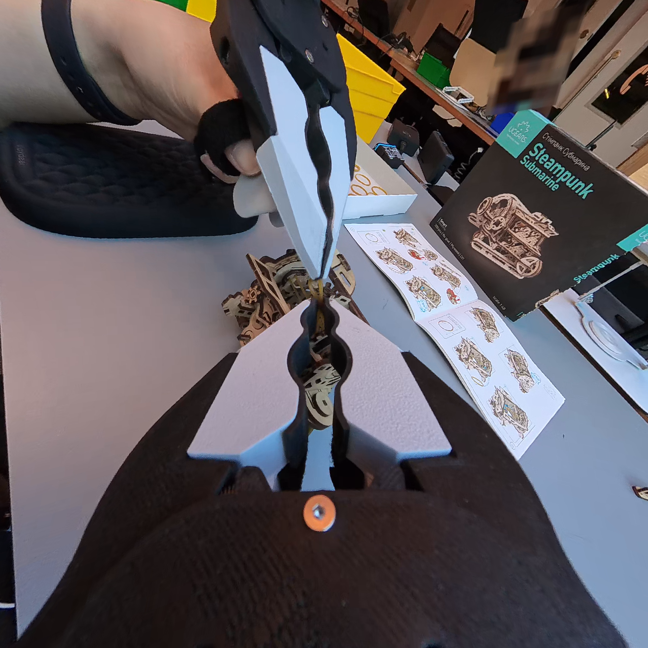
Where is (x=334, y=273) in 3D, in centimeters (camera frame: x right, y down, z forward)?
(0.7, -3.1, 16.8)

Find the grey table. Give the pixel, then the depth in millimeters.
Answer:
[123,298], 184 millimeters

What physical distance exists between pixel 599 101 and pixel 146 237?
505.9cm

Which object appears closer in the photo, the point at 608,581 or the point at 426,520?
the point at 426,520

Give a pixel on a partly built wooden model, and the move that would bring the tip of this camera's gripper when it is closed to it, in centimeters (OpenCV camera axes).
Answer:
(270, 298), offset (-2.9, -0.1, 0.0)

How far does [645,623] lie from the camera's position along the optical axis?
0.199 metres

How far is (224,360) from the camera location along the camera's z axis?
0.303 feet

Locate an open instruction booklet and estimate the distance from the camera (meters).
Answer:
[466,333], 0.305 meters

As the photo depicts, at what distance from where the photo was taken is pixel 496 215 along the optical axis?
0.361m

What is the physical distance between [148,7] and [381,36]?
2586 millimetres

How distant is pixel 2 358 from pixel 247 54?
190 millimetres

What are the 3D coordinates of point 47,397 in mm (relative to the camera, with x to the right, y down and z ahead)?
(-142, 38, 140)

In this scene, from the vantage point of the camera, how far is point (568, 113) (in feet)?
10.929

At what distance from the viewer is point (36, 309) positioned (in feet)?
0.524

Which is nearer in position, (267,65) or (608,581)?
(267,65)

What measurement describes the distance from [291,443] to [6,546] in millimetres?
149

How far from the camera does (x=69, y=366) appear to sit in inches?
5.93

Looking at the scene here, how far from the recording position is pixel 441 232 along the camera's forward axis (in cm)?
43.3

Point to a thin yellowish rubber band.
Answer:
[319,290]

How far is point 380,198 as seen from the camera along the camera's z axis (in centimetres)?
36.1

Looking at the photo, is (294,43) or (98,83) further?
(98,83)
